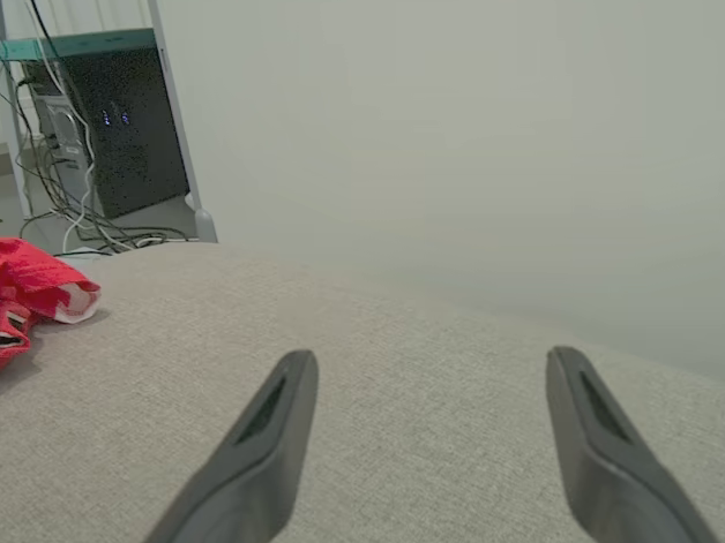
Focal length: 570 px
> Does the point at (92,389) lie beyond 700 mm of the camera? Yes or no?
no
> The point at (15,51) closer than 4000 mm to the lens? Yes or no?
yes
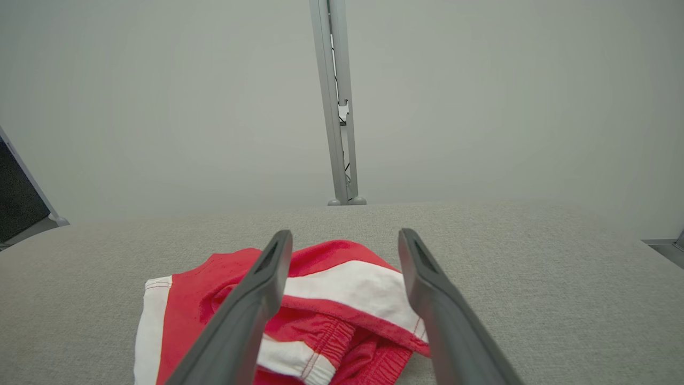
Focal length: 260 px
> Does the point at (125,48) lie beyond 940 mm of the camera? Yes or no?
no
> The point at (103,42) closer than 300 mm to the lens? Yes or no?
no
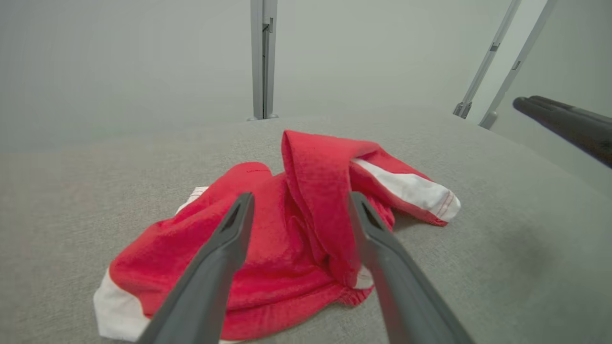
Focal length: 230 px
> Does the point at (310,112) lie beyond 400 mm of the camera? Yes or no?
yes
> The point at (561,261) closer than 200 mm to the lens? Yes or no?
no
